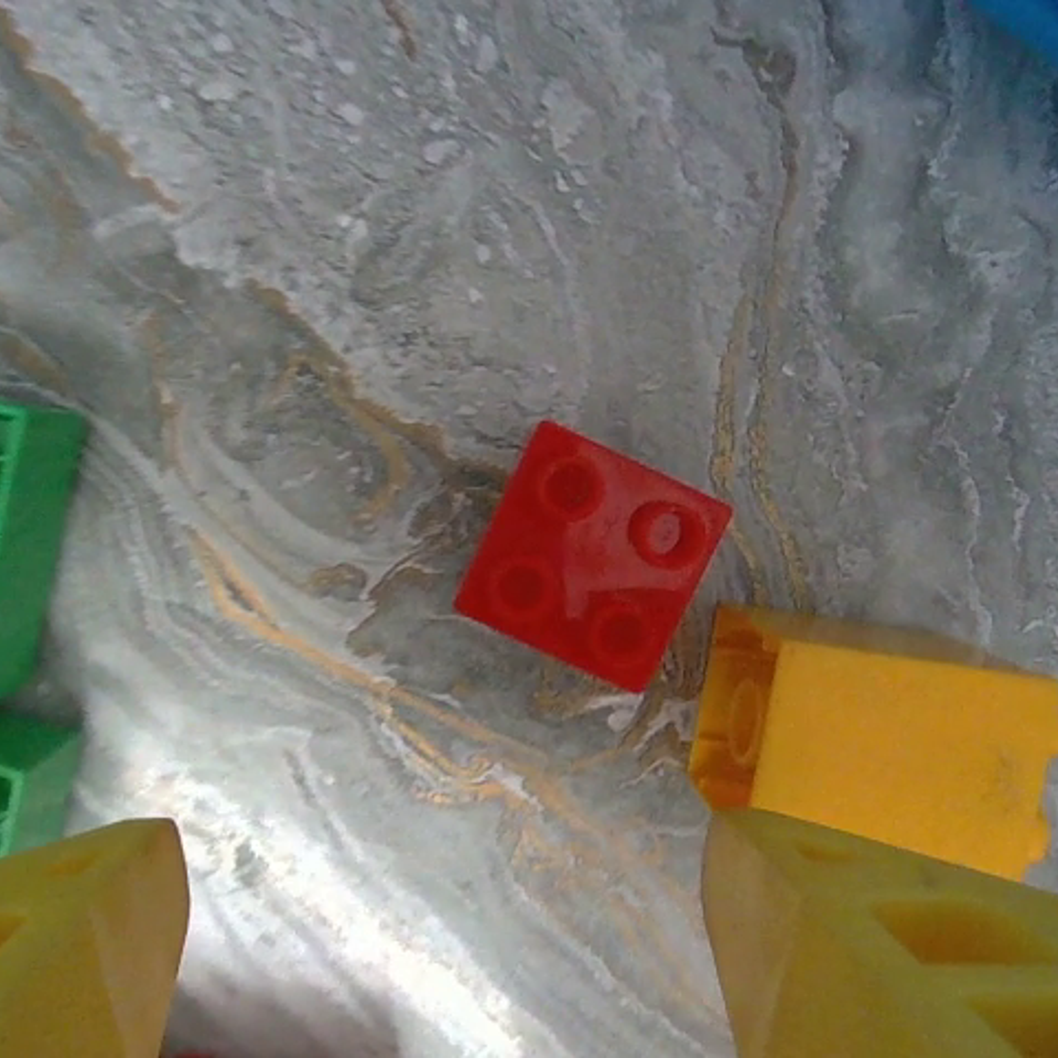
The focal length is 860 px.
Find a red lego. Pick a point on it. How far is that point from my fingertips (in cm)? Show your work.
Where the fingertips would meet: pixel (446, 855), depth: about 9.3 cm
Red lego: pixel (594, 552), depth: about 12.7 cm
Forward = object depth - fingertip depth = 12.7 - 9.3 = 3.4 cm
Right of the fingertips: about 2.2 cm
Down from the fingertips: about -3.2 cm
Total distance = sqrt(forward^2 + right^2 + down^2) = sqrt(3.4^2 + 2.2^2 + (-3.2)^2) = 5.2 cm
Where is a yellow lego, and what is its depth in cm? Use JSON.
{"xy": [878, 739], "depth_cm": 11.5}
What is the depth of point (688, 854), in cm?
15.0
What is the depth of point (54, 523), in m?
0.144
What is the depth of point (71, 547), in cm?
15.0
